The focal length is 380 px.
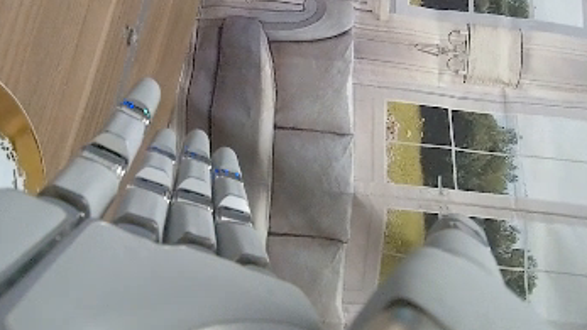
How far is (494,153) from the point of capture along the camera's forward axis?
769 mm

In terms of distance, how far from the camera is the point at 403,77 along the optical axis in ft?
2.550

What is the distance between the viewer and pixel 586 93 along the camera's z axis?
82.7 cm

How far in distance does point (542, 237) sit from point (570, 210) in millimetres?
79

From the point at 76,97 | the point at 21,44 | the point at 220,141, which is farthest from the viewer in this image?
the point at 220,141

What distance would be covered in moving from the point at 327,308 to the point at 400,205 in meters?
0.226

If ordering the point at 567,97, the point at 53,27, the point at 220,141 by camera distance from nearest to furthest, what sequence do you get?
the point at 53,27 < the point at 220,141 < the point at 567,97

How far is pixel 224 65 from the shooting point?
73.6 cm

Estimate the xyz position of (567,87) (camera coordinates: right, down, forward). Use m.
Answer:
(0.556, -0.147, 0.824)

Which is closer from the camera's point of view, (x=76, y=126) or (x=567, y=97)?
(x=76, y=126)

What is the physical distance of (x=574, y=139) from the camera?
79.8cm

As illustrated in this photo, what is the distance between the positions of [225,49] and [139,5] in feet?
1.016

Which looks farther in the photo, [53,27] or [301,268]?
[301,268]

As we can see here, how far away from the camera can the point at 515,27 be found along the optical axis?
824 millimetres

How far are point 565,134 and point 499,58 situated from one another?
188 mm

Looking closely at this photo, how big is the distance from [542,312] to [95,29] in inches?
32.94

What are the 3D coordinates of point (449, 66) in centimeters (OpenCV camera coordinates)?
(31.2, -18.5, 79.7)

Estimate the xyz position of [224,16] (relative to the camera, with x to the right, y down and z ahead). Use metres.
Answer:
(-0.146, -0.281, 0.755)

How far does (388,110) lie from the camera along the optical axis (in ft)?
2.478

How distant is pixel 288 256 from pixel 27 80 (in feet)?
1.815

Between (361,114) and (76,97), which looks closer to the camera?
(76,97)

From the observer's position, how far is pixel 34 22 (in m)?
0.254

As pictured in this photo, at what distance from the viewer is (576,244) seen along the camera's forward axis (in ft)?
2.475
